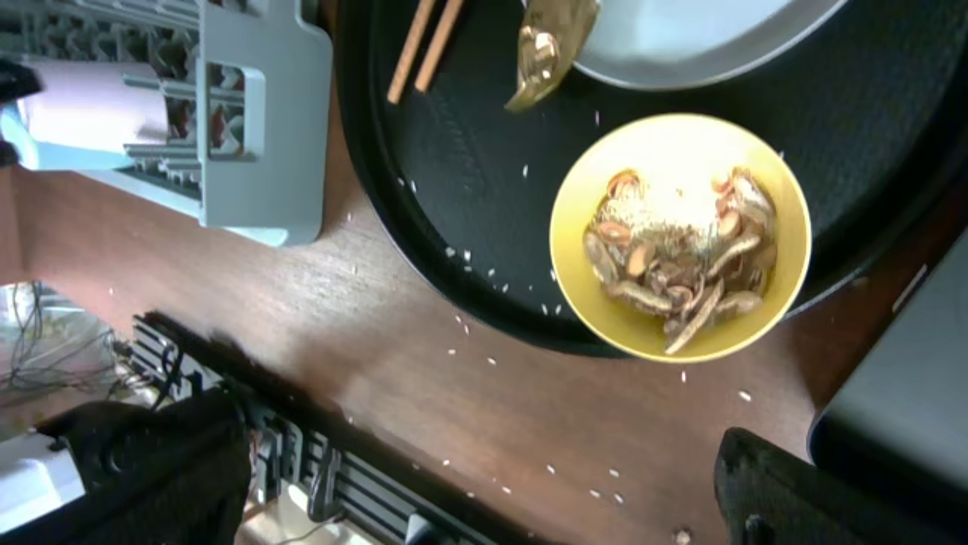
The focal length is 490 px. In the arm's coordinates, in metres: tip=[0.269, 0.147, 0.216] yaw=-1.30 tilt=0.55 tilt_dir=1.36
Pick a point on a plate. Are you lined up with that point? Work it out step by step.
Plate: at (681, 44)
Going straight down, the gripper lands at: (653, 280)
Offset right in the picture ~ 0.002 m
Offset up in the picture ~ 0.122 m
Picture right, in the arm's axes = (cos(yaw), sin(yaw)) = (cos(-1.30), sin(-1.30)) = (0.267, -0.964)
Picture up, in the arm's axes = (-sin(yaw), cos(yaw)) = (0.964, 0.267)
Move = offset right * picture right + offset up * picture up = 0.002 * (0.267, -0.964) + 0.122 * (0.964, 0.267) = (0.118, 0.031) m
Goal = tip + move = (0.269, 0.147) + (0.118, 0.031) = (0.387, 0.178) m
Distance to move = sqrt(0.118**2 + 0.031**2) = 0.122 m
Lined up (within 0.02 m)? 0.122 >= 0.02, so no
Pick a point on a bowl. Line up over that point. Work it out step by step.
Bowl: at (676, 146)
Going straight down, the gripper lands at: (653, 280)
Offset right in the picture ~ 0.005 m
Offset up in the picture ~ 0.069 m
Picture right, in the arm's axes = (cos(yaw), sin(yaw)) = (cos(-1.30), sin(-1.30)) = (0.267, -0.964)
Picture up, in the arm's axes = (-sin(yaw), cos(yaw)) = (0.964, 0.267)
Move = offset right * picture right + offset up * picture up = 0.005 * (0.267, -0.964) + 0.069 * (0.964, 0.267) = (0.068, 0.014) m
Goal = tip + move = (0.269, 0.147) + (0.068, 0.014) = (0.337, 0.161) m
Distance to move = sqrt(0.068**2 + 0.014**2) = 0.069 m
Lined up before moving (within 0.02 m)? 0.069 >= 0.02, so no
